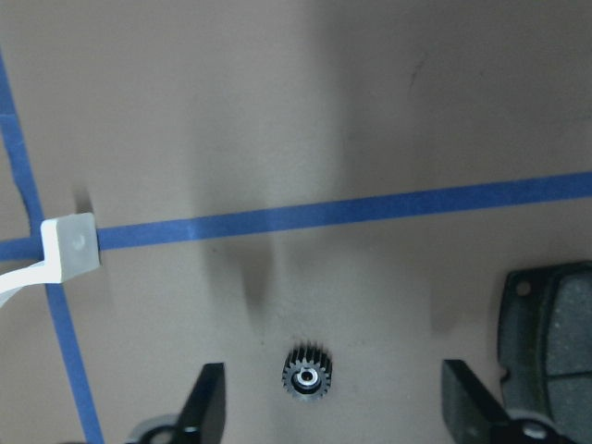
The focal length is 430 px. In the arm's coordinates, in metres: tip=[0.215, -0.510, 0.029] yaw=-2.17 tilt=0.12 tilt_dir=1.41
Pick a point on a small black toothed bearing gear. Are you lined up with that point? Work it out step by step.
Small black toothed bearing gear: pixel (307, 367)
Spot straight below the gripper: (334, 341)
Error right in the image ≈ -0.011 m
Error up in the image ≈ -0.009 m
Image right, in the arm's axes = (cos(yaw), sin(yaw)) = (cos(-2.17), sin(-2.17)) = (-0.564, -0.826)
Image up, in the arm's axes = (-sin(yaw), cos(yaw)) = (0.826, -0.564)
Move = error right · image right + error up · image up = -0.011 · (-0.564, -0.826) + (-0.009) · (0.826, -0.564) = (-0.001, 0.014) m
Goal = tip + move = (0.215, -0.510) + (-0.001, 0.014) = (0.214, -0.496) m
Distance to move = √((-0.001)² + 0.014²) = 0.014 m
Lined up (within 0.02 m)? 0.014 < 0.02, so yes
